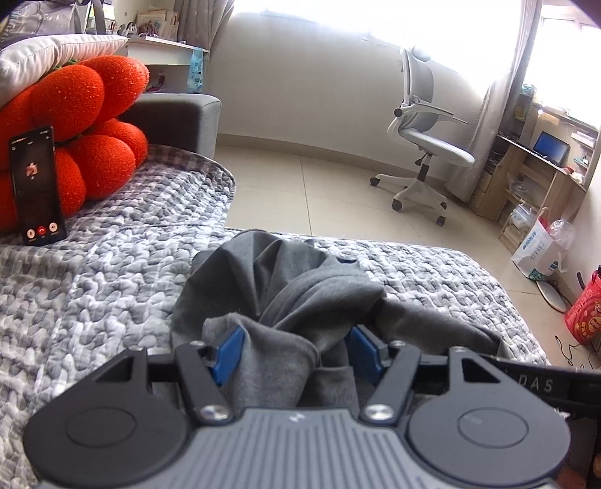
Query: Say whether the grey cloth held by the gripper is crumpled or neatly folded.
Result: Crumpled
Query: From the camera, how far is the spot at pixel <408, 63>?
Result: around 123.7cm
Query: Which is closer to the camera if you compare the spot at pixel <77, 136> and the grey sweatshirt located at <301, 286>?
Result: the grey sweatshirt located at <301, 286>
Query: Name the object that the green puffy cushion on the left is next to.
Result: The puffy cushion is red, not green; a phone is next to it
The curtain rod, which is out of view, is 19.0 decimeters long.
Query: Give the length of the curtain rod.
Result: The curtain rod is 19.0 decimeters long.
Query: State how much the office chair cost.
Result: Can't tell from the photo
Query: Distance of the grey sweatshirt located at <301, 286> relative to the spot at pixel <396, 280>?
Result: around 18.9cm
